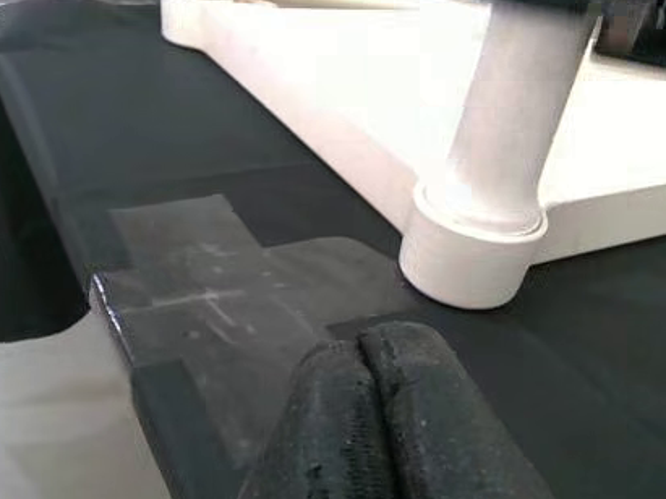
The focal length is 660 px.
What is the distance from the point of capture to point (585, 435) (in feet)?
0.726

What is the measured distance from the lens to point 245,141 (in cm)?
36.8

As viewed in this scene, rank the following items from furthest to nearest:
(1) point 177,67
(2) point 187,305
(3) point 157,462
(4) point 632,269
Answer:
(1) point 177,67
(4) point 632,269
(2) point 187,305
(3) point 157,462

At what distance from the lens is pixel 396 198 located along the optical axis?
1.011ft

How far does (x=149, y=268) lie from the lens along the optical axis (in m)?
0.258

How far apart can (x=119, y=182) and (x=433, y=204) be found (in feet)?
0.495

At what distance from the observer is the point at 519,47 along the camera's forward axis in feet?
0.691

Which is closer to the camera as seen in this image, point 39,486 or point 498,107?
point 498,107

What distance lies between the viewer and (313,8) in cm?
51.5

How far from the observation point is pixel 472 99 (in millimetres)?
233

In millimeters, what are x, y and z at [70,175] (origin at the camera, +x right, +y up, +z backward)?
(-121, 34, -307)

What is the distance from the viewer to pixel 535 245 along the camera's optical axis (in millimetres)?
255

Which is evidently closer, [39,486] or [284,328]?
[284,328]

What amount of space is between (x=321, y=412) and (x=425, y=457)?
0.013m

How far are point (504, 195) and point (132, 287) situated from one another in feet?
0.464

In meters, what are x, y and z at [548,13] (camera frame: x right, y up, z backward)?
(0.064, 0.069, -0.199)

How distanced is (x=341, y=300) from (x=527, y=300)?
0.272 ft

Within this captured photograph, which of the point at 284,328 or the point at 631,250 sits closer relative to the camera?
the point at 284,328

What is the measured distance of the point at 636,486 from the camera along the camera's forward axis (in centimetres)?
20.6

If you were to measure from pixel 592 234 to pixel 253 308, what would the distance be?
171 mm

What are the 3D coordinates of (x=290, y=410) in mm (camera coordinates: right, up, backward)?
(-5, -19, -78)

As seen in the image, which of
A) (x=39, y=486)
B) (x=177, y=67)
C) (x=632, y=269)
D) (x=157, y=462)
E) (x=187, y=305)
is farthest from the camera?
(x=39, y=486)

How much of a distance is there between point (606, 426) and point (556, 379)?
2.4cm
